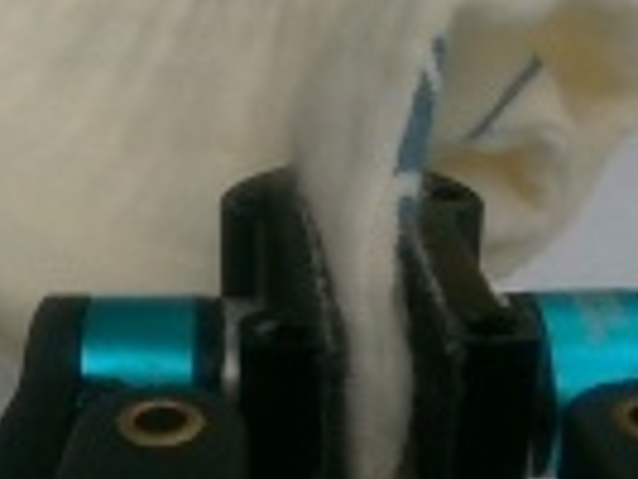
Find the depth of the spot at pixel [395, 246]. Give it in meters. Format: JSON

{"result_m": 0.091}

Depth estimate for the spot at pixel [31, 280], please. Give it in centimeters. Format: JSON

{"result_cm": 14.3}

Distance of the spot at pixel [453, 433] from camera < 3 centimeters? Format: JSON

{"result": false}

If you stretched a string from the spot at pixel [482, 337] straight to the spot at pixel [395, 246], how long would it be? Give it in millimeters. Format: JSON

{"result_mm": 16}

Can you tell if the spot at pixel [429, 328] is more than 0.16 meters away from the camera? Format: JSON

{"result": false}

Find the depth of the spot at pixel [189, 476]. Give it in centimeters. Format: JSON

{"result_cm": 6.2}

